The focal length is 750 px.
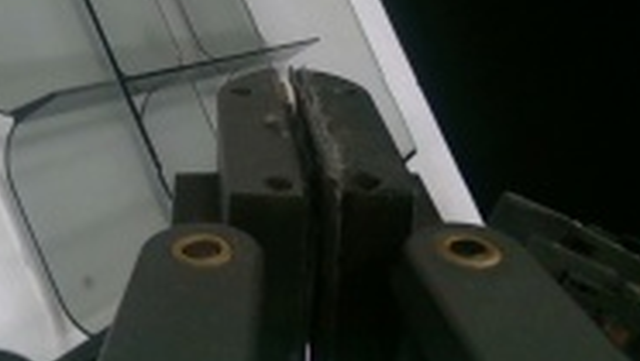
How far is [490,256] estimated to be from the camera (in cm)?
7.6

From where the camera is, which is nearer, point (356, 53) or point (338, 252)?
point (338, 252)

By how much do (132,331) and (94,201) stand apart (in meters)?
0.135

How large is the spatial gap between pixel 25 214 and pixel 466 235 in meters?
0.131

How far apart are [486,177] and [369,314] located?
42.89 inches

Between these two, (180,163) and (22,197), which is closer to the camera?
(22,197)

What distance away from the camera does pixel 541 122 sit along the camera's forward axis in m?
1.107

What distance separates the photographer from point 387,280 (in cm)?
8.5

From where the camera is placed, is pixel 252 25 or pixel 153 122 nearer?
pixel 153 122

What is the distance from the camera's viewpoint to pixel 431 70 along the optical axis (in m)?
1.162

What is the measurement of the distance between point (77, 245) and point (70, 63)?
46mm

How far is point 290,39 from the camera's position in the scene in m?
0.322

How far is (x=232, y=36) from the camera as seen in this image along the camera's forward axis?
303 millimetres

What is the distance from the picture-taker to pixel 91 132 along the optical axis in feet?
0.622

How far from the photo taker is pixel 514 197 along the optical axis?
427mm

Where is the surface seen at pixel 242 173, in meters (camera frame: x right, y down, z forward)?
(-0.009, -0.001, 0.085)

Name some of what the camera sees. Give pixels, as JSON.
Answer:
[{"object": "clear compartment box", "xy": [98, 36]}]

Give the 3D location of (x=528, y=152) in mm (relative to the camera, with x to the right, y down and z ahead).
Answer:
(293, -42, 1124)
